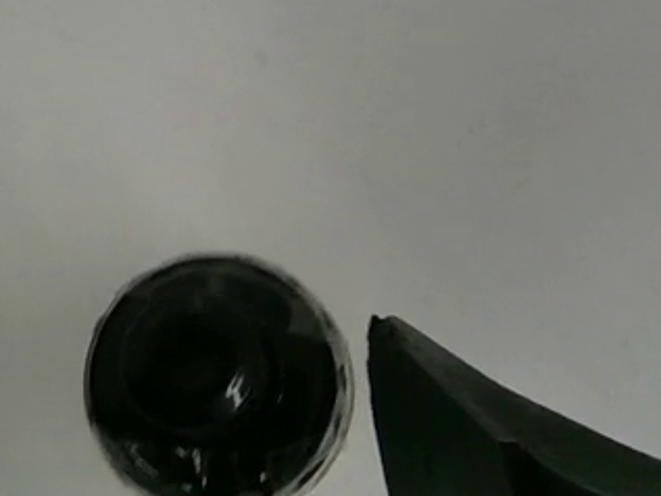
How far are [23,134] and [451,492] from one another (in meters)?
0.242

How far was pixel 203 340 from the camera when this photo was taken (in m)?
0.153

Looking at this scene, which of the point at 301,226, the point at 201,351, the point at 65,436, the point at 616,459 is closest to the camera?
the point at 616,459

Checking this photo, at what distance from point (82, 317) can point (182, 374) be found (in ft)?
0.478

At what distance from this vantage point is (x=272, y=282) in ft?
0.580

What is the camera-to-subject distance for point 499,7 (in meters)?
0.319

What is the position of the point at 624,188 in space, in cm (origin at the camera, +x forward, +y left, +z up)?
(30.5, -10.1, 2.1)

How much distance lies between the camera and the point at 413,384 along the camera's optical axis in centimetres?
12.4

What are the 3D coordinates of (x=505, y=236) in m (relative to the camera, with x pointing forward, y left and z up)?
(0.298, -0.059, 0.004)

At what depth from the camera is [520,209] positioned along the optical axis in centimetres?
30.1

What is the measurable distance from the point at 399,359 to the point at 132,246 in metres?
0.178

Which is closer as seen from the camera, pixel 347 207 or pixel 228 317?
pixel 228 317

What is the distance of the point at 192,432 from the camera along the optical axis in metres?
0.154

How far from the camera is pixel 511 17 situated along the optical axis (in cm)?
31.8

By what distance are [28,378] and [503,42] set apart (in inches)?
8.31

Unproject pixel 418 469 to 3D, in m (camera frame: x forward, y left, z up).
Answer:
(0.122, -0.012, -0.032)

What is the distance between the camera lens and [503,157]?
1.001 feet

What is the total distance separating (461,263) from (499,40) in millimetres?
86

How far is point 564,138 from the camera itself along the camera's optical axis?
1.011ft

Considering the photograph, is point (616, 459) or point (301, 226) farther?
point (301, 226)

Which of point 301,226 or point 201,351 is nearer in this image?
point 201,351

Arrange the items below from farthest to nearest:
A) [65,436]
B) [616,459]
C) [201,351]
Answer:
[65,436], [201,351], [616,459]

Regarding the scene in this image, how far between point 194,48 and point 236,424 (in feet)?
0.628
